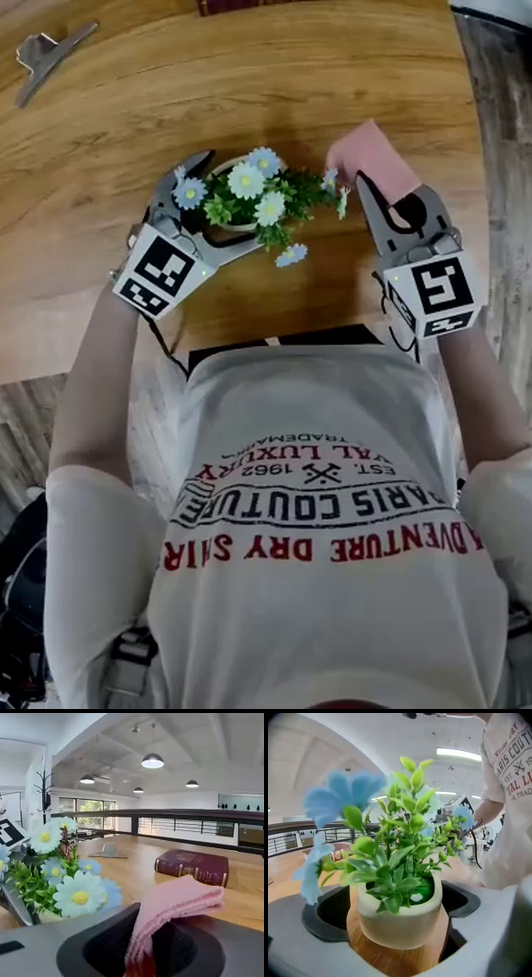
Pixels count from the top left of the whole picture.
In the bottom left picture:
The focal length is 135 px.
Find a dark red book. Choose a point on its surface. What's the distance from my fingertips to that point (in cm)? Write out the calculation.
Where the fingertips would meet: at (138, 902), depth ≈ 10.7 cm
Dark red book: at (192, 865), depth ≈ 38.3 cm
Forward = object depth - fingertip depth = 38.3 - 10.7 = 27.6 cm
Right of the fingertips ≈ 14.2 cm
Down from the fingertips ≈ 2.7 cm
Distance = √(forward² + right² + down²) = √(27.6² + 14.2² + 2.7²) = 31.2 cm
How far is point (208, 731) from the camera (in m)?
3.075
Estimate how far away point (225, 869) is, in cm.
35.3
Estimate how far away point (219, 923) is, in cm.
6.9
